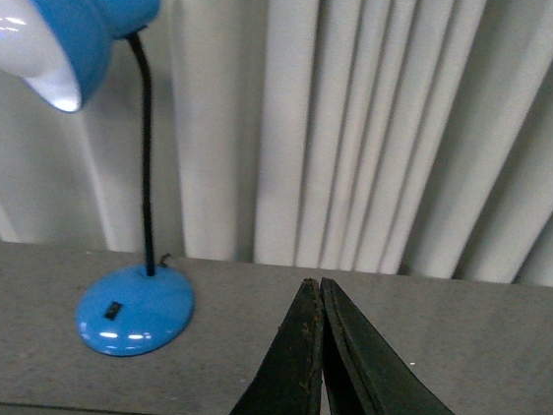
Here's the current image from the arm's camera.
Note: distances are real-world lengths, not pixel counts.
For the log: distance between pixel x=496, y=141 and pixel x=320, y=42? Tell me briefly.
approx 23.4 centimeters
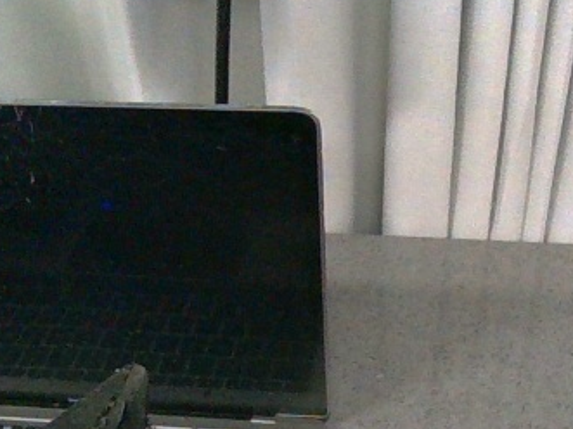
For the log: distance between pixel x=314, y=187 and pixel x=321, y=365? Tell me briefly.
approx 12.4 centimeters
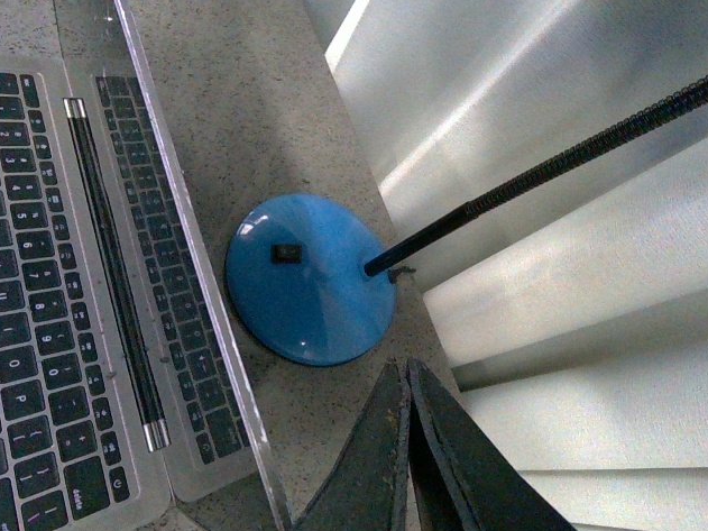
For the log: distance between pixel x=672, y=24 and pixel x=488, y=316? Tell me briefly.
approx 20.9 centimeters
